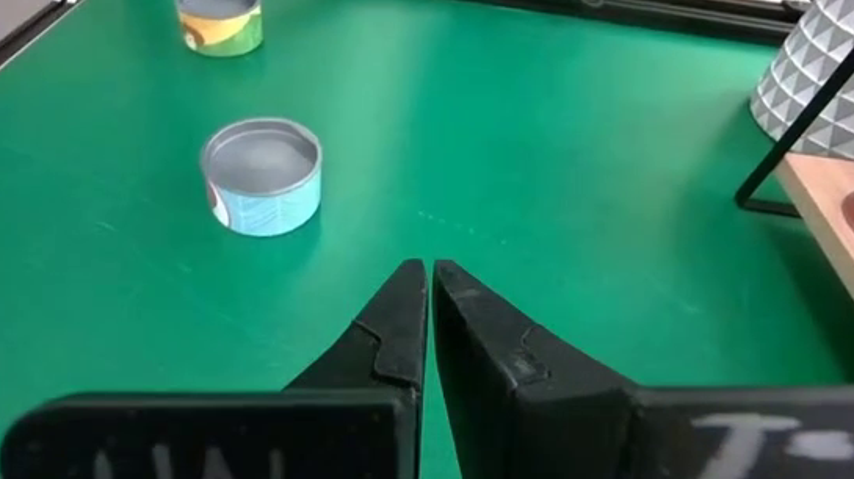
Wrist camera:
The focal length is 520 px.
[request] Planning a pinch grasp: is the labelled can at (262, 157) narrower than the 0.9 inches finger gap?
A: No
B: Yes
[reply] A
[request] Tell me the distance between the camera and the labelled can at (262, 157).
A: 11.0 inches
B: 5.9 inches
[reply] A
